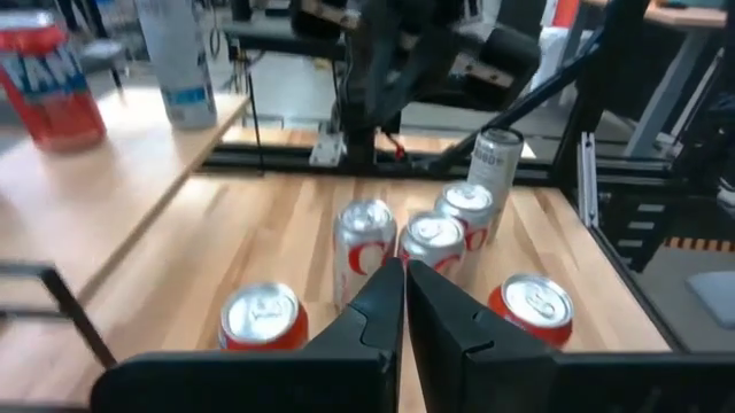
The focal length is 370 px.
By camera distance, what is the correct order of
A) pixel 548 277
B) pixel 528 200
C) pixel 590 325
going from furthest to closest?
1. pixel 528 200
2. pixel 548 277
3. pixel 590 325

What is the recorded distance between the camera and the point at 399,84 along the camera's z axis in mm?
250

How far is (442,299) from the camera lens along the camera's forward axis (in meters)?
0.08

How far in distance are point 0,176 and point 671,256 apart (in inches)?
93.94

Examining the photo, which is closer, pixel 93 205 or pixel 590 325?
pixel 93 205

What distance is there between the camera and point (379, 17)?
0.825 feet

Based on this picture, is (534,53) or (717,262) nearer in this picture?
(534,53)

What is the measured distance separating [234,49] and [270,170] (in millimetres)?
559

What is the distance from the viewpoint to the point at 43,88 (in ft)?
1.13

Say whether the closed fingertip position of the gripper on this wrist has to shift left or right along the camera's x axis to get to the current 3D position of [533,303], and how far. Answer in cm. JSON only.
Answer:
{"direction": "right", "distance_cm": 11.6}

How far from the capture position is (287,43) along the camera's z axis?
0.93 metres

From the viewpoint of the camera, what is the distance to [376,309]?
7.2cm

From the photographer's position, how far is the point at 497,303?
292 mm

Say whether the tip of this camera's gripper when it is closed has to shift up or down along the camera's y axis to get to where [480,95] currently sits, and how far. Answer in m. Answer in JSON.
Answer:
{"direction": "up", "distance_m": 0.110}

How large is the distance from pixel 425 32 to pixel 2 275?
296mm

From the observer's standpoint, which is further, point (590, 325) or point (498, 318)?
point (590, 325)

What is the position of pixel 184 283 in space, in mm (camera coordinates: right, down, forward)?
(-222, 88, 441)

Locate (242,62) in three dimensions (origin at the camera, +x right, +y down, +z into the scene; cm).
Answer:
(-35.6, -41.1, 103.0)

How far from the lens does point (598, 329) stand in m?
0.42

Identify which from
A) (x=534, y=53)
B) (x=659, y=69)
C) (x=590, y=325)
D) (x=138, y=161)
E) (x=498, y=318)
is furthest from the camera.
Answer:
(x=659, y=69)

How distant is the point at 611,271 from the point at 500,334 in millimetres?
531

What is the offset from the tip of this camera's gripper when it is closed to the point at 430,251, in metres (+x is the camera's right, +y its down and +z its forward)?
(0.043, 0.019, 0.226)

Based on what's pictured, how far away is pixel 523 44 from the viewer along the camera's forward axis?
10.12 inches

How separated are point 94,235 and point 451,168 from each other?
51.5cm

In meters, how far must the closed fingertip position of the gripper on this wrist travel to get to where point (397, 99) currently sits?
0.17

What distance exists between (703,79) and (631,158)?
5.875 ft

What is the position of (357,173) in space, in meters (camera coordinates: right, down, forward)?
(-0.023, -0.063, 0.655)
